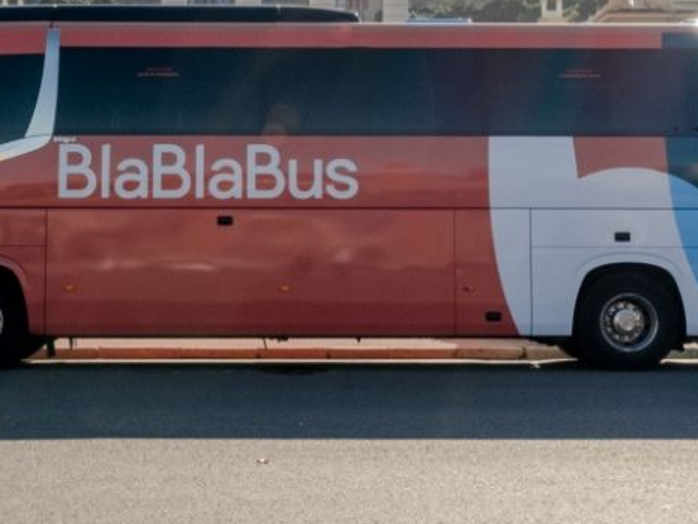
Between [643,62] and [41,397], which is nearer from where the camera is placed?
[41,397]

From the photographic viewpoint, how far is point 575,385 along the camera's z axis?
11.9 m

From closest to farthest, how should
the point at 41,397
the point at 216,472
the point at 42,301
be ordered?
the point at 216,472
the point at 41,397
the point at 42,301

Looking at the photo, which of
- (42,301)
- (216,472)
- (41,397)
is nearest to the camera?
(216,472)

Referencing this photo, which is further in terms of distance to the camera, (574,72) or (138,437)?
(574,72)

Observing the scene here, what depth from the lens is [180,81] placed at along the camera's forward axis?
12996 millimetres

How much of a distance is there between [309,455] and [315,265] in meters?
4.74

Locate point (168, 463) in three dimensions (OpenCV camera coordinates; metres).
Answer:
(-1.06, 1.18, 8.11)

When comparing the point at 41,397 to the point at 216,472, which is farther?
the point at 41,397

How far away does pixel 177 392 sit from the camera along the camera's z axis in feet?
36.9

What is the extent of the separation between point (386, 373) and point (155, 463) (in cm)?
500

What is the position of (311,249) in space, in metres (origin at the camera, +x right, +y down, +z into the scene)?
(-0.36, -0.12, 13.00)

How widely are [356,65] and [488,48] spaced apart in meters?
1.29

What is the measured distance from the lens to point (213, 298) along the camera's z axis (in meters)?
13.0

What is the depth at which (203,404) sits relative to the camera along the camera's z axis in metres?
10.5

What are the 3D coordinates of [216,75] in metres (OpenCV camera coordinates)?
(-1.28, -1.79, 13.01)

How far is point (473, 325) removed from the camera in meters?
13.1

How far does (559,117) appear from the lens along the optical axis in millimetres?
13115

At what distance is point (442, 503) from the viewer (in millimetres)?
7127

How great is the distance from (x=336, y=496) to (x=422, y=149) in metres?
6.29

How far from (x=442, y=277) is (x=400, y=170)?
1.09 m

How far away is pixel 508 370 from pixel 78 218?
171 inches

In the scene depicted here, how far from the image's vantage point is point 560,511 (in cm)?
698
